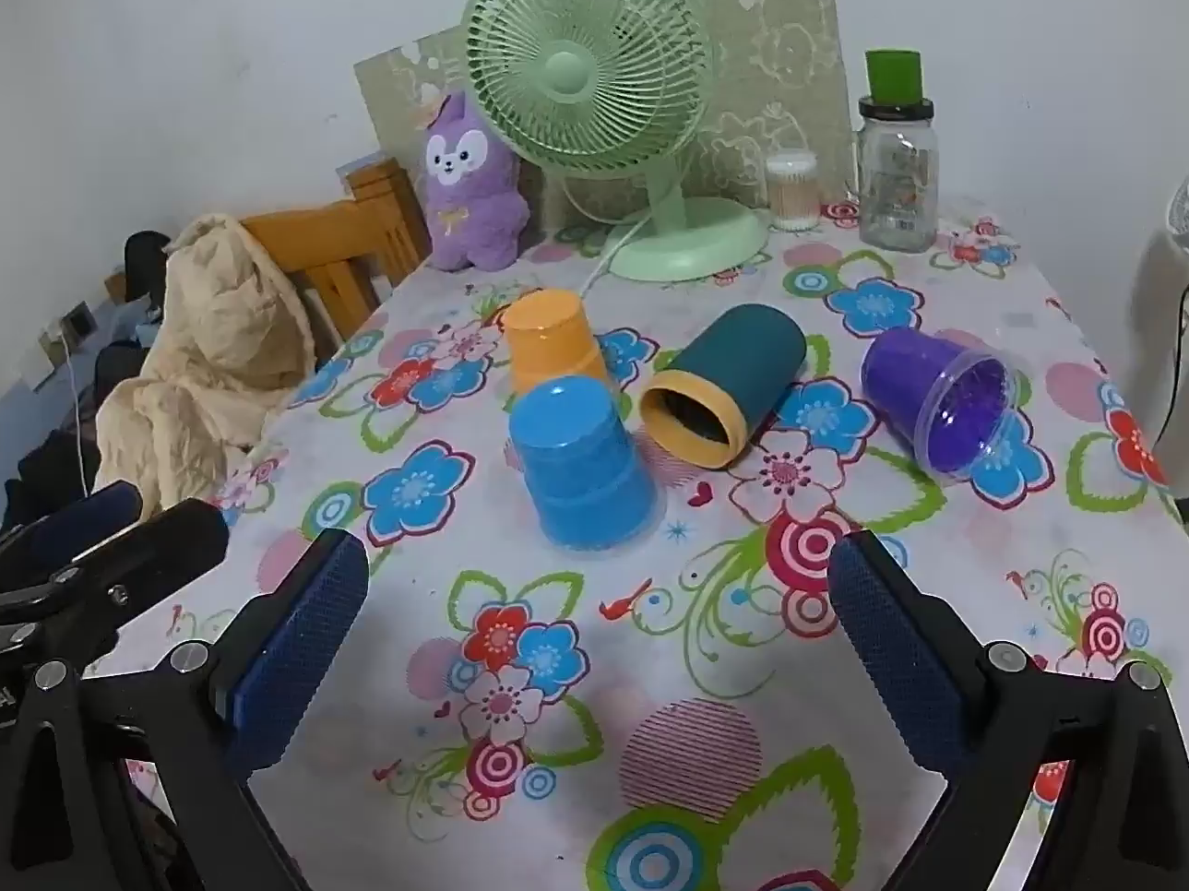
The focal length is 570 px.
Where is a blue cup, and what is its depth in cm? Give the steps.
Position in the image: (592, 491)
Endpoints: (550, 380), (613, 544)
Span in the image = sqrt((613 - 550)^2 + (544 - 380)^2) = 176 px
Real span ≈ 9.1 cm
Distance = focal length * real span / span in the image = 570 * 9.1 / 176 = 29.5 cm
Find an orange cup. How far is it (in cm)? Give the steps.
Position in the image: (552, 340)
Endpoints: (509, 349), (593, 336)
Span in the image = sqrt((593 - 509)^2 + (349 - 336)^2) = 85 px
Real span ≈ 5.5 cm
Distance = focal length * real span / span in the image = 570 * 5.5 / 85 = 36.9 cm
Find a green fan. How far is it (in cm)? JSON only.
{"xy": [588, 45], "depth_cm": 37.5}
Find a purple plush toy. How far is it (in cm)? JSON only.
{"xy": [474, 203], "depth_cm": 61.5}
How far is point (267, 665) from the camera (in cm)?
6.8
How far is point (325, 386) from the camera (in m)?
0.53
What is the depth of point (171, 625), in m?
0.30
